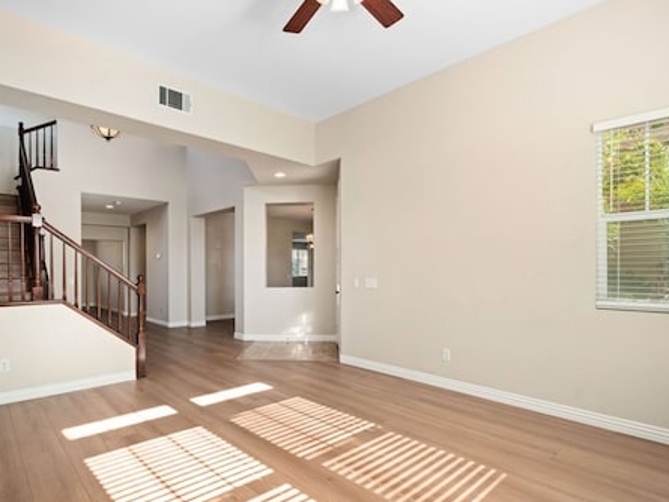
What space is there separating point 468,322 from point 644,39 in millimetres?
2598

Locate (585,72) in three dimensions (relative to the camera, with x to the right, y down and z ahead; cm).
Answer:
(200, -143, 339)

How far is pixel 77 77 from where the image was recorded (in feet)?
10.7

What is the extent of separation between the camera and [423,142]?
4383mm

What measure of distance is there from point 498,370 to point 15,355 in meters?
4.63

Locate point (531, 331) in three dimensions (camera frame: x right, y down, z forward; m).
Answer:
(1.73, 0.73, 3.58)

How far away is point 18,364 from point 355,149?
4447 mm

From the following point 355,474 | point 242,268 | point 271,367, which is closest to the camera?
point 355,474

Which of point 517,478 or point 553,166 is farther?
point 553,166

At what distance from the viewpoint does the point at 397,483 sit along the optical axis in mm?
2259

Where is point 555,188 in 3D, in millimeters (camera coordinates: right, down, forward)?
(1846, -518, 3487)

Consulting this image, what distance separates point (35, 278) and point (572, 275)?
18.2 ft

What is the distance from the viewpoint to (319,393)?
3.90 meters

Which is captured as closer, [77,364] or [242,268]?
[77,364]

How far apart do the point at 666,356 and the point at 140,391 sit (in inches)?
178

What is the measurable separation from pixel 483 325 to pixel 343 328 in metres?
1.87

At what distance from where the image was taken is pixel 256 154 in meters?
4.93

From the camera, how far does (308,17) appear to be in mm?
2803

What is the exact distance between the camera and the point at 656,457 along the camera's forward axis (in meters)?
2.74

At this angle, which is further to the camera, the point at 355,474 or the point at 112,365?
the point at 112,365

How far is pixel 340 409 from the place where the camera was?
3450 mm

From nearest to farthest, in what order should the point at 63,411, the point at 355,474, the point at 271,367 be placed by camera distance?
1. the point at 355,474
2. the point at 63,411
3. the point at 271,367

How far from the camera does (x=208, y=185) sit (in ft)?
26.0
